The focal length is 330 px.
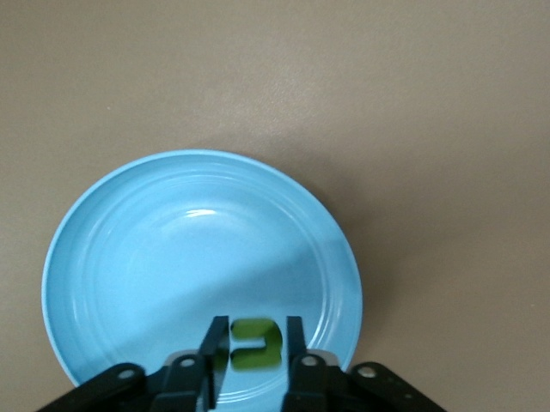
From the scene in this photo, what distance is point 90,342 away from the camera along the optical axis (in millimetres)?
218

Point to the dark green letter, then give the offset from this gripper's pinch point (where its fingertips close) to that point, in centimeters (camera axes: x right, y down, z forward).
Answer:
(272, 342), offset (0.8, -0.6, -2.4)

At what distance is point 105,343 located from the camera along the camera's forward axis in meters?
0.222

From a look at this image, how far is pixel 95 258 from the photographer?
21.5 cm

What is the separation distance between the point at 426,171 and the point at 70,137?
0.229 m

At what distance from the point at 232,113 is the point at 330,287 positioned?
0.416 feet

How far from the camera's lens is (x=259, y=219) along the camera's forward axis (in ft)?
0.702

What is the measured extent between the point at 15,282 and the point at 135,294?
0.085 meters

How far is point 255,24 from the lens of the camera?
0.198 m

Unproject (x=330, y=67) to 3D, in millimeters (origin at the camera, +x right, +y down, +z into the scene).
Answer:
(32, -87, 202)

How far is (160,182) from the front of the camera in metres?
0.206

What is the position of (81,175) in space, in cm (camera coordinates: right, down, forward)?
(-12.7, -2.2, 21.4)

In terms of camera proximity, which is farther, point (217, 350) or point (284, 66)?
point (284, 66)

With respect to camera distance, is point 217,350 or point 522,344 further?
point 522,344

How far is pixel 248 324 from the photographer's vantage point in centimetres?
14.2

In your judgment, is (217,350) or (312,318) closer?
(217,350)

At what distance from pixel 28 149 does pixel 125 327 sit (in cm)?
13.2

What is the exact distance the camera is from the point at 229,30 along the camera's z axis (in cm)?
19.9
